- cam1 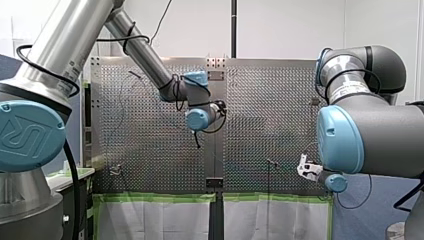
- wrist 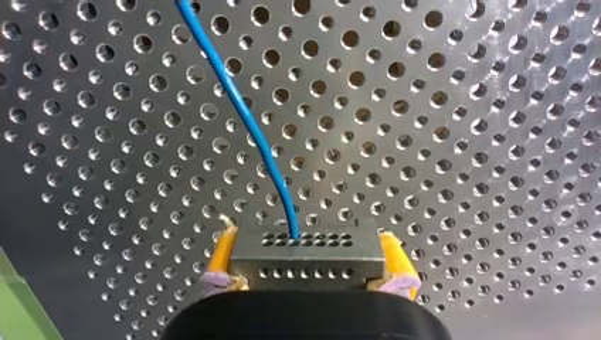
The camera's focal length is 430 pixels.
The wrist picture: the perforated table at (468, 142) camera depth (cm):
23.7
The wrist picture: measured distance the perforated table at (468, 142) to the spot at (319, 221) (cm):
9.7
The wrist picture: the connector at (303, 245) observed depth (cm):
11.9
